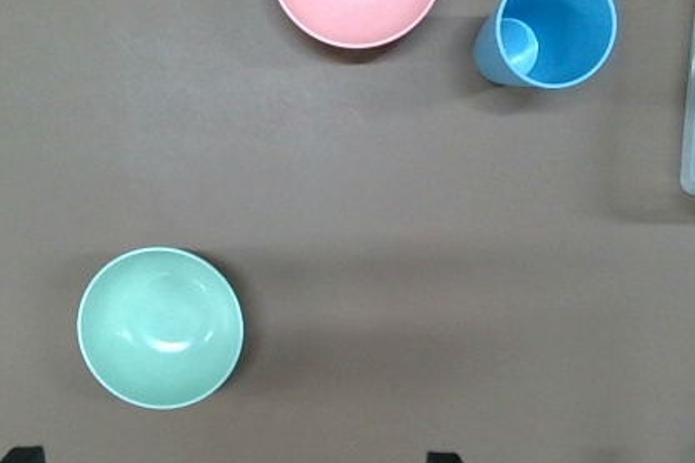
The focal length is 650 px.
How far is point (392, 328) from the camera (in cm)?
57.2
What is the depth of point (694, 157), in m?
0.535
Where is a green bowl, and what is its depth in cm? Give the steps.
Position in the image: (159, 320)
Opposite edges: (77, 328), (242, 328)
Span in pixels = 242 - 77 = 165 px
Actual span ~ 13.5 cm
Distance from the camera = focal length * actual span / span in pixels = 650 * 13.5 / 165 = 53.2 cm
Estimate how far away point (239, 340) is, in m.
0.528
